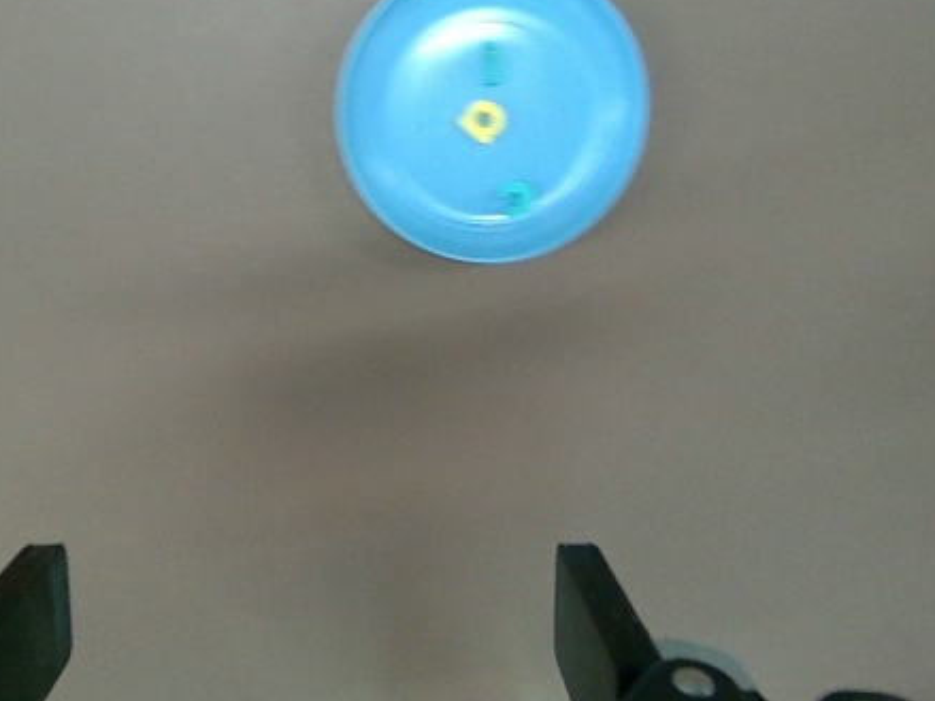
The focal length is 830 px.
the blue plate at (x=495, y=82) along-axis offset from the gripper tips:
0.39 m.
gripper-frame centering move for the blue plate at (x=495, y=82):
0.09 m to the right, 0.14 m up.
